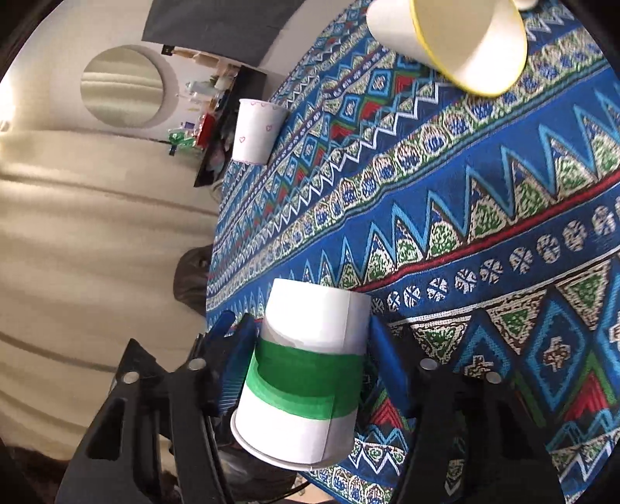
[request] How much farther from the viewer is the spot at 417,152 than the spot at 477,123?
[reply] Roughly 3.3 centimeters farther from the camera.
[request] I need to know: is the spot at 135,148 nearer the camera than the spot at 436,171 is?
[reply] Nope.
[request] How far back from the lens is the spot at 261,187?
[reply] Its depth is about 33.5 centimeters.
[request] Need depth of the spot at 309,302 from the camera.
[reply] Looks like 9.7 centimeters.
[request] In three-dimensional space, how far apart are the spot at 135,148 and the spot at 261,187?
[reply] approx 128.1 centimeters
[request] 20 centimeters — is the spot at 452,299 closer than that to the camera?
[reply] Yep.
